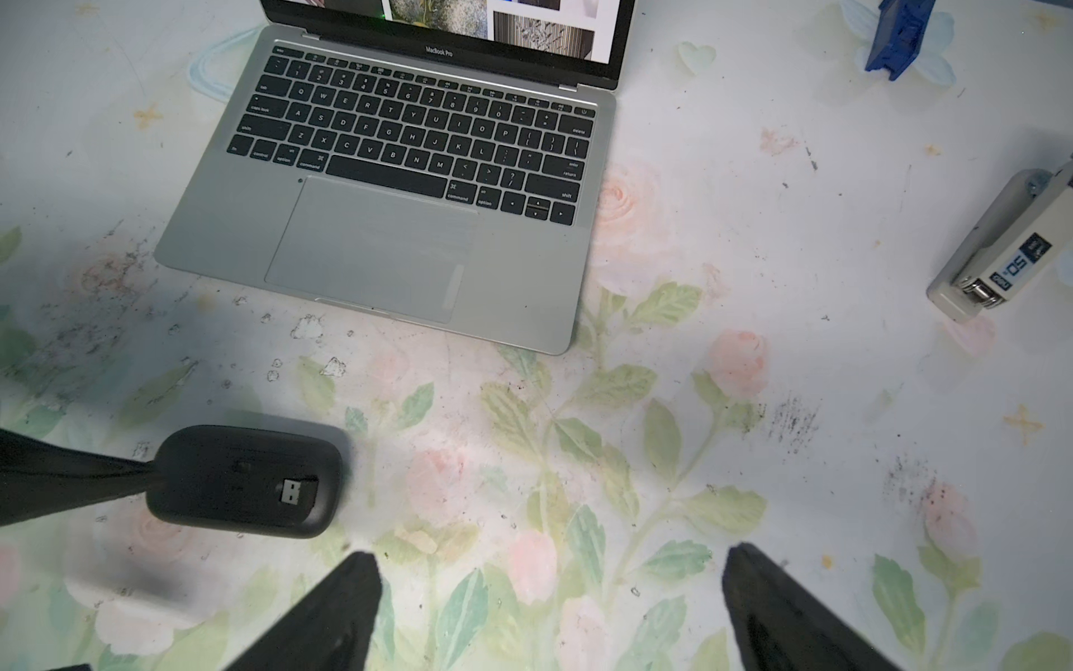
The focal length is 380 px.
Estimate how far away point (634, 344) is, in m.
0.274
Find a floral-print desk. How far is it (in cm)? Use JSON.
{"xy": [637, 407], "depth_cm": 26.3}
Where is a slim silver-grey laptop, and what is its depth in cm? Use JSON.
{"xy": [522, 278], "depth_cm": 27.9}
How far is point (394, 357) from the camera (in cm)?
27.2
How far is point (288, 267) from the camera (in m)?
0.280
